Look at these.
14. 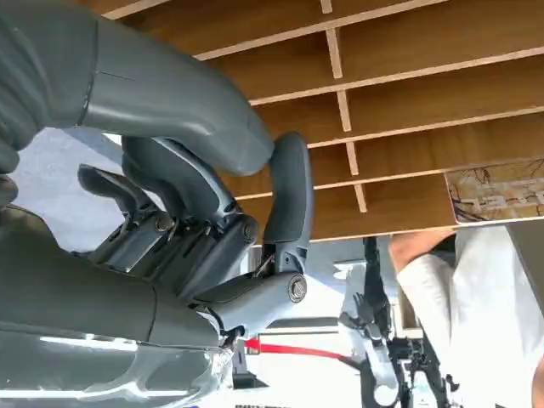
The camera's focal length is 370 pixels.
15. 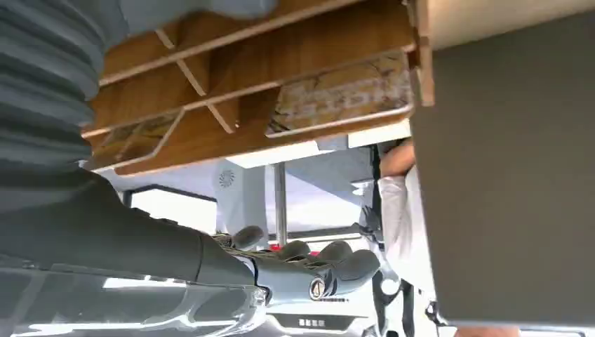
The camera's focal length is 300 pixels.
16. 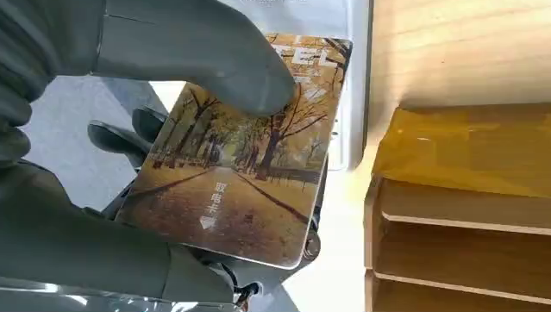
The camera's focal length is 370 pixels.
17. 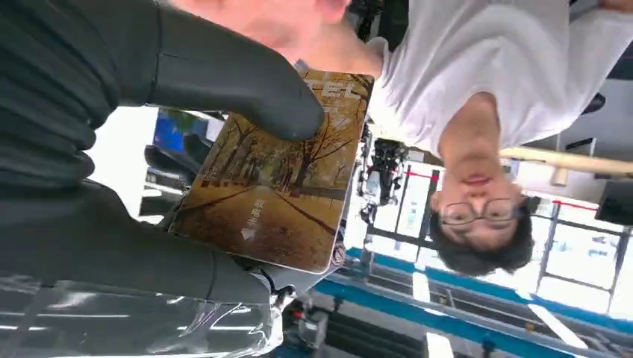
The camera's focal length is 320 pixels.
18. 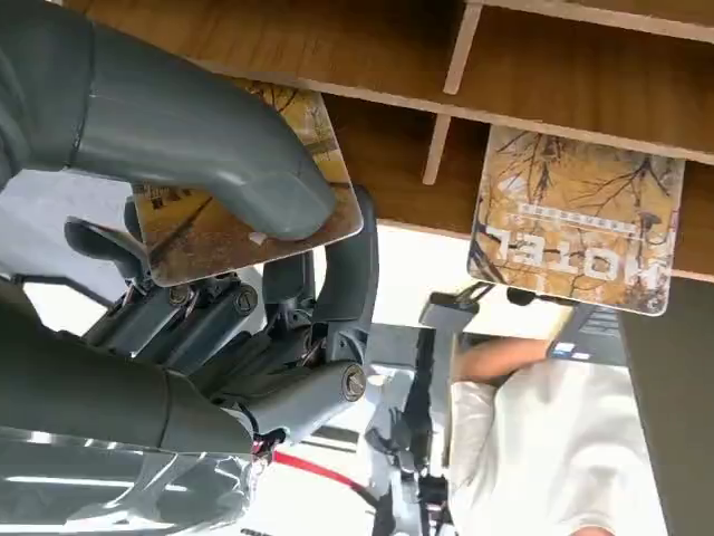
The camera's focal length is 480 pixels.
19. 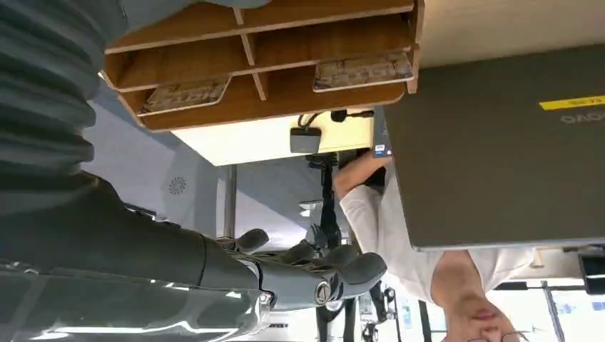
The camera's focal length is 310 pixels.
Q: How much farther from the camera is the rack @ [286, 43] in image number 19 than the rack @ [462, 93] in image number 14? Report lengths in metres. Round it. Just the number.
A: 0.04
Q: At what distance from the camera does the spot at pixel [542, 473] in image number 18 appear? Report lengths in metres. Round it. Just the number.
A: 0.80
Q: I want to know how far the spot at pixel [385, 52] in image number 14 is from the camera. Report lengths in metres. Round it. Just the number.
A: 0.15
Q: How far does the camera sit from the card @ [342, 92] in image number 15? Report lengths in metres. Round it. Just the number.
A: 0.12
